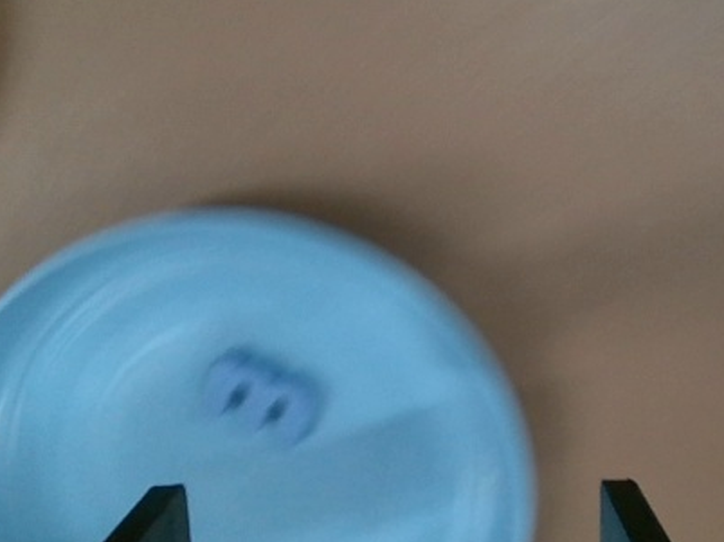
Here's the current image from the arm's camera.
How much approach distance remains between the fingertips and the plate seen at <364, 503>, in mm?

~61 mm.

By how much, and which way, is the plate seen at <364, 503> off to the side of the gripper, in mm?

Left: 15 mm.

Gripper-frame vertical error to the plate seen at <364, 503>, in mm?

Down: 35 mm.

